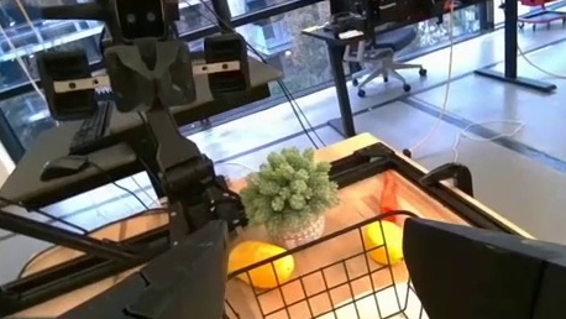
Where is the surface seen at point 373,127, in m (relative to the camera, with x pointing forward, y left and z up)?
(3.115, -0.708, 0.244)

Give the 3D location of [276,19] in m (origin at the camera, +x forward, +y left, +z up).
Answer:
(3.600, 0.060, 1.260)

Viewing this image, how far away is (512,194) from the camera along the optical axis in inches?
79.51

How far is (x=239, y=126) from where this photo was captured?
12.249ft

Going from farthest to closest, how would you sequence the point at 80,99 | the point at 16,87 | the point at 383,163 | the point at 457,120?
1. the point at 16,87
2. the point at 457,120
3. the point at 383,163
4. the point at 80,99

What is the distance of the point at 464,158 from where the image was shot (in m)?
2.416

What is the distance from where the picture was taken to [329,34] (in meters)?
2.652

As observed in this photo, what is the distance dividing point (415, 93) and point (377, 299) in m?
3.322

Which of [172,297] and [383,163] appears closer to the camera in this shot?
[172,297]

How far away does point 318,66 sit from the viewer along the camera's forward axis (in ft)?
12.549

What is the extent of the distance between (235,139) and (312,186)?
294.6 centimetres

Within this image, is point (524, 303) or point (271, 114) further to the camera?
point (271, 114)

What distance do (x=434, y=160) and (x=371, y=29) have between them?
89.0cm

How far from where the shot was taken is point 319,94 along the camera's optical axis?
3921 millimetres

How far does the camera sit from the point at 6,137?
3427 mm

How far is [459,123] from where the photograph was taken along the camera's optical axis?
2.849 metres

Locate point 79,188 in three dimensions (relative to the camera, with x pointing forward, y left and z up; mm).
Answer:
(978, 503, -72)

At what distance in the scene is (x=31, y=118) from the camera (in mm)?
3464

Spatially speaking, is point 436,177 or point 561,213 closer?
point 436,177

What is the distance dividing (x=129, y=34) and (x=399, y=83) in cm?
368.9

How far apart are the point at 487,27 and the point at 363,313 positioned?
4.557 meters

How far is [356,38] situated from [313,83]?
4.738ft

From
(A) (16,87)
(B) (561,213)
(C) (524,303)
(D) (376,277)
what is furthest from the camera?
(A) (16,87)
